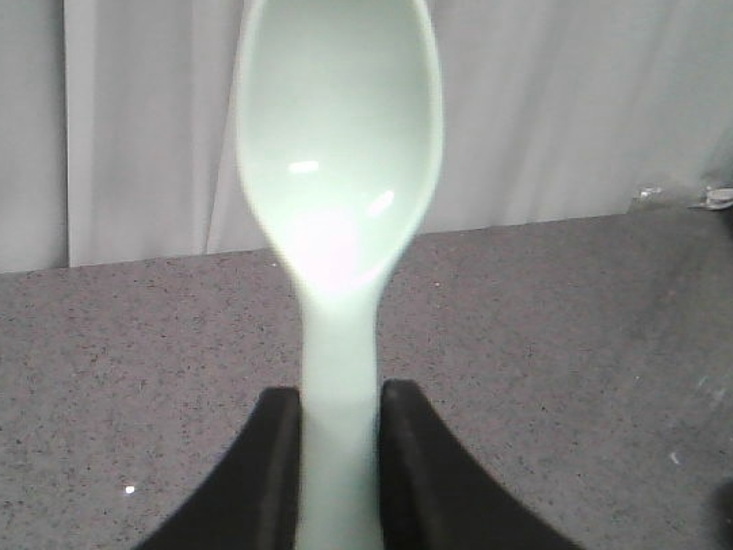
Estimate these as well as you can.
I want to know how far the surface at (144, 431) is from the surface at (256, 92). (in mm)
approx 443 millimetres
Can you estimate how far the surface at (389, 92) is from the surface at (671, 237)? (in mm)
Just about 917 millimetres.
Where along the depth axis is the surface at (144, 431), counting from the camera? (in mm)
Estimated at 519 millimetres.
